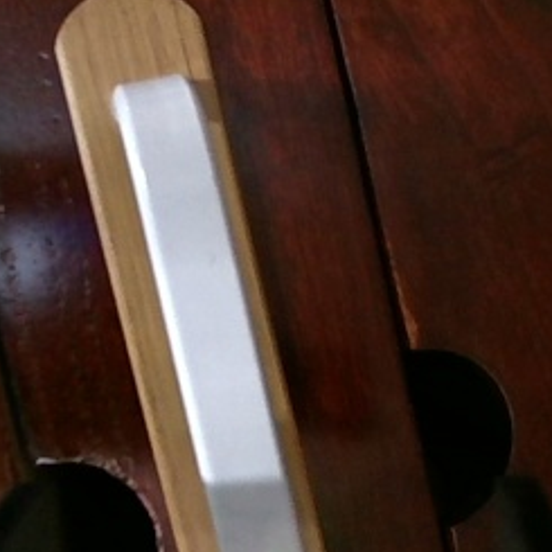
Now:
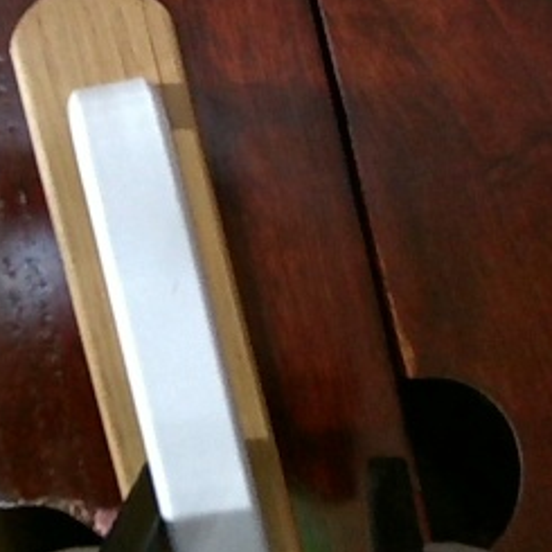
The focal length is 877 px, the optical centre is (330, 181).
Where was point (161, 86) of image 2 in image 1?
[194, 83]
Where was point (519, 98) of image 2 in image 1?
[513, 95]
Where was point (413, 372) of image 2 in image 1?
[415, 344]
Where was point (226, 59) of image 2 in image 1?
[249, 58]
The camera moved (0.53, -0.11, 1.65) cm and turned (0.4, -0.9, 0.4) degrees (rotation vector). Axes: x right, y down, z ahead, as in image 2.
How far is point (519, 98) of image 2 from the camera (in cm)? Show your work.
Match in image 1: (513, 95)
Lens distortion: small
With the camera's turn undone = (513, 95) rotated by (-0.4, 0.9, -0.4) degrees = (527, 100)
Shift in x = 527 - 519 = 8 px, too small to triangulate
Depth by eye ≈ 17.2 cm
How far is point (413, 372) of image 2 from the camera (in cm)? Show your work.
Match in image 1: (415, 344)
Lens distortion: small
With the camera's turn undone = (415, 344) rotated by (-0.4, 0.9, -0.4) degrees = (430, 350)
Shift in y = 350 - 372 = -22 px
Pixels from centre = 350 - 181 = 169 px
Depth = (focal length · move down - pixels from centre · move ahead) / shift = (877 · (-0.11) - 169 · 1.65) / (-22) = (-96.47 - 278.85) / (-22) = -375.32 / (-22) = 17.1 cm
